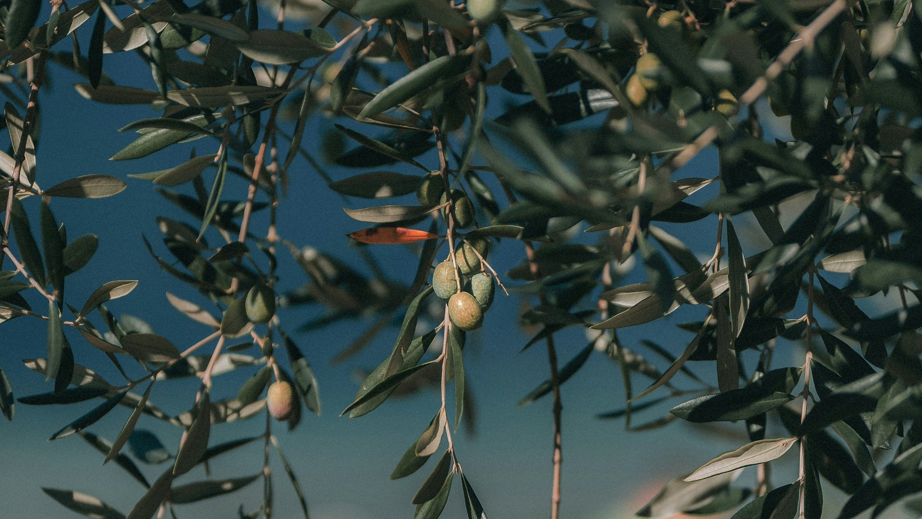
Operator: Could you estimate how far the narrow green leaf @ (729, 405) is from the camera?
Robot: 14.5 inches.
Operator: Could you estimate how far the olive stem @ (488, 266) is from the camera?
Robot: 15.6 inches.
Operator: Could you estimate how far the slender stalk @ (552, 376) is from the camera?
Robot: 19.7 inches.
